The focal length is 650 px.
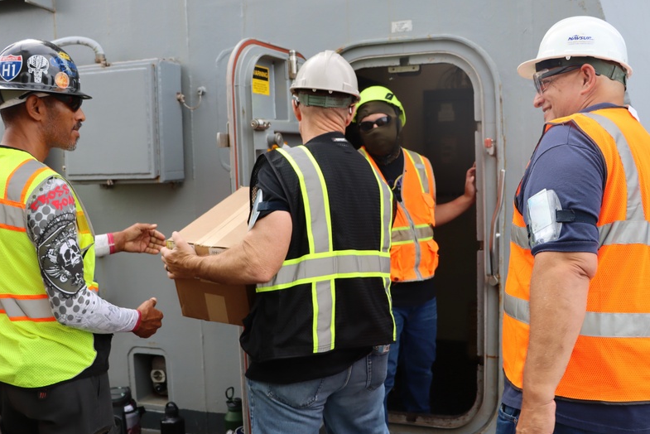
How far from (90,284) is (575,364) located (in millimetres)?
1681

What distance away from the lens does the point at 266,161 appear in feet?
7.60

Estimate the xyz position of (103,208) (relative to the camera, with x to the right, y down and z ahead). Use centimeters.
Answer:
(-152, -6, 451)

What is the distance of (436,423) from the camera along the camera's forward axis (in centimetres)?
374

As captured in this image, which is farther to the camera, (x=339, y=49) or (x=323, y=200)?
(x=339, y=49)

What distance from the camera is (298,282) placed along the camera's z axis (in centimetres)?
223

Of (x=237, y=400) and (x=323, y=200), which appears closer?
(x=323, y=200)

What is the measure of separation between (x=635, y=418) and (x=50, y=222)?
1.87m

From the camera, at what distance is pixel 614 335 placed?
5.61ft

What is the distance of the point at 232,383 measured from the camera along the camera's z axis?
420 cm

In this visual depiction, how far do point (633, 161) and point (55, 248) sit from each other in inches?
70.4

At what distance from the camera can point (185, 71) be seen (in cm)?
422

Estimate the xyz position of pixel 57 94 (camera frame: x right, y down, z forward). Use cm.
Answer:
(-94, -43, 232)

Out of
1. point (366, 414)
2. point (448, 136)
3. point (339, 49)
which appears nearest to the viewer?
point (366, 414)

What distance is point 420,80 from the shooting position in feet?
20.0

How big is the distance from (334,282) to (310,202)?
11.6 inches

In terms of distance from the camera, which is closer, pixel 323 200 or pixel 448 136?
pixel 323 200

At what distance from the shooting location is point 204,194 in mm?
4196

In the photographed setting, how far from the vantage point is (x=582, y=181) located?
1.69 meters

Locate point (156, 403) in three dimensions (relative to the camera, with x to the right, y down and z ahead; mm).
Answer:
(-1161, 1285, 4471)

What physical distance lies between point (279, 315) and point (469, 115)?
4.21m

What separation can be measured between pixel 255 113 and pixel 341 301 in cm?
149

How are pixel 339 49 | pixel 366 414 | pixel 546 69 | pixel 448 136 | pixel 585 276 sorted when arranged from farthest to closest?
pixel 448 136
pixel 339 49
pixel 366 414
pixel 546 69
pixel 585 276
